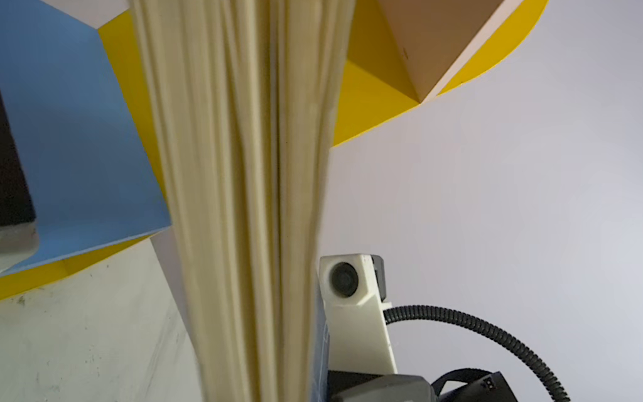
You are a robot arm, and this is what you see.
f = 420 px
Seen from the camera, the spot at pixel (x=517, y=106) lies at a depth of 61.5 cm.
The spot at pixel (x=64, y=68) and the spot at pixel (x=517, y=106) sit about 55.7 cm from each other.
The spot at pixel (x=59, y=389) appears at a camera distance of 37.2 cm.
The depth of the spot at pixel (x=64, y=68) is 32.0 cm.
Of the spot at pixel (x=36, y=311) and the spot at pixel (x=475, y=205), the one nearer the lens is the spot at pixel (x=36, y=311).
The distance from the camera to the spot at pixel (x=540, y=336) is 64.4 cm.
